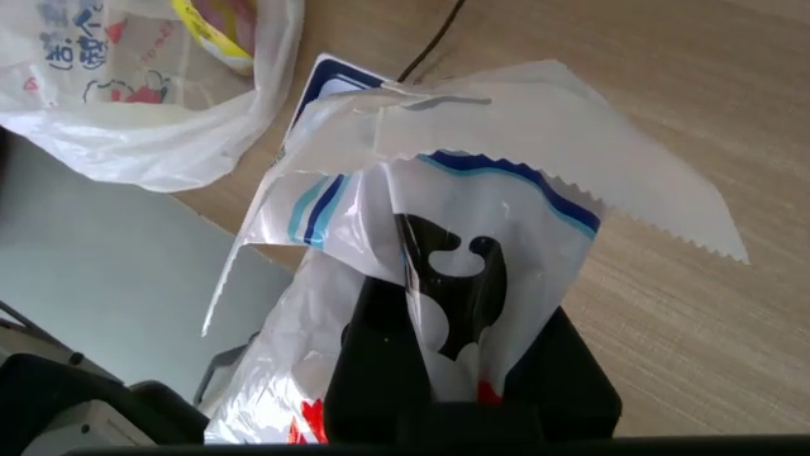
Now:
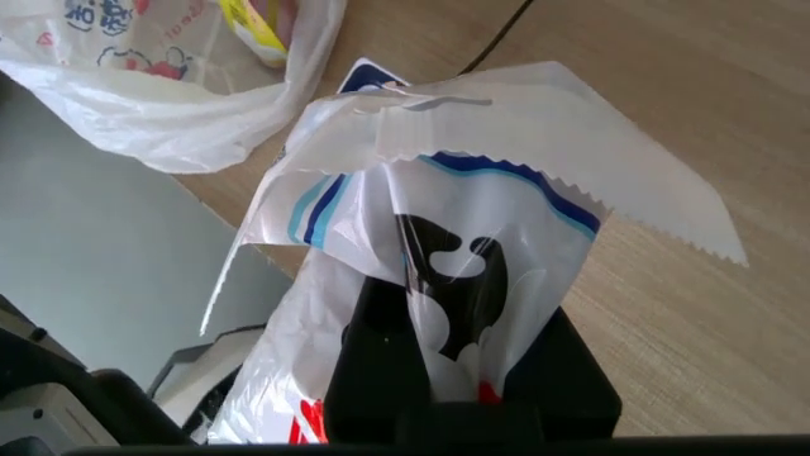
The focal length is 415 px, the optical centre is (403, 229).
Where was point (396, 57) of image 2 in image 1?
[359, 46]
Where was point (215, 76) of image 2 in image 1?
[194, 93]
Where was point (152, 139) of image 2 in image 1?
[141, 164]
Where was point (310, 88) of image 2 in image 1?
[283, 89]
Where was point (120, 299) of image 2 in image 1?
[156, 315]
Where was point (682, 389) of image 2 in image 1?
[678, 328]
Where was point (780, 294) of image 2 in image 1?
[767, 222]
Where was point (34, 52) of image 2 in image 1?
[22, 99]
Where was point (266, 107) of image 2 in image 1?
[242, 116]
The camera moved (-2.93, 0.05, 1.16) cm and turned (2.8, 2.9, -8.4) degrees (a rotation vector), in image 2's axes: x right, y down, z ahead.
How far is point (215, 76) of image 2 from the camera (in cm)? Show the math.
Same point in image 1: (194, 93)
Lens distortion: small
With the camera's turn undone = (194, 93) rotated by (-2.8, -2.9, 8.4) degrees = (192, 81)
Shift in x = 192 - 215 = -23 px
Pixels from centre = 192 - 403 = -211 px
Depth = (focal length × move right - pixels from centre × move ahead) / shift = (415 × (-2.93) - (-211) × 1.16) / (-23) = (-1215.95 - (-244.76)) / (-23) = -971.19 / (-23) = 42.2 cm
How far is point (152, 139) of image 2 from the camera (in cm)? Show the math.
Same point in image 1: (141, 164)
Lens distortion: small
With the camera's turn undone = (141, 164) rotated by (-2.8, -2.9, 8.4) degrees = (125, 143)
Shift in x = 125 - 152 = -27 px
Pixels from centre = 125 - 403 = -278 px
Depth = (focal length × move right - pixels from centre × move ahead) / shift = (415 × (-2.93) - (-278) × 1.16) / (-27) = (-1215.95 - (-322.48)) / (-27) = -893.47 / (-27) = 33.1 cm
